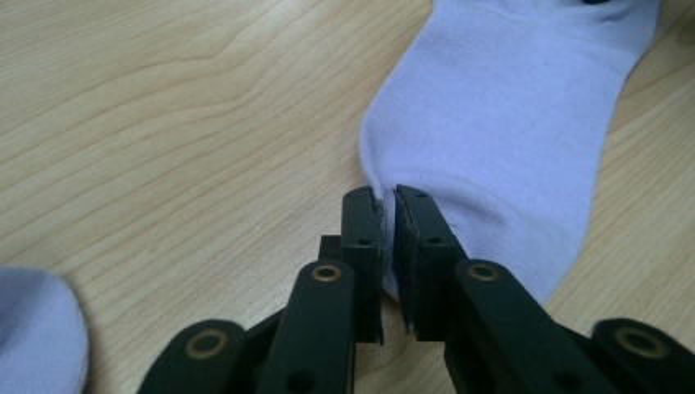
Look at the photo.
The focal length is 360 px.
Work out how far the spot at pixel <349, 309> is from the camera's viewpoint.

6.0 centimetres.

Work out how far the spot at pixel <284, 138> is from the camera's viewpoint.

12.8 centimetres.

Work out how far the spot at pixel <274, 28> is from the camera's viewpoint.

15.2 centimetres.

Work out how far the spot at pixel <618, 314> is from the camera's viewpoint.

10.6 centimetres.

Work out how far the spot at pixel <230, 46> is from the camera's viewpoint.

14.6 centimetres.

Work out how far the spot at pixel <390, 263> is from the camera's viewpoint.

9.3 centimetres.

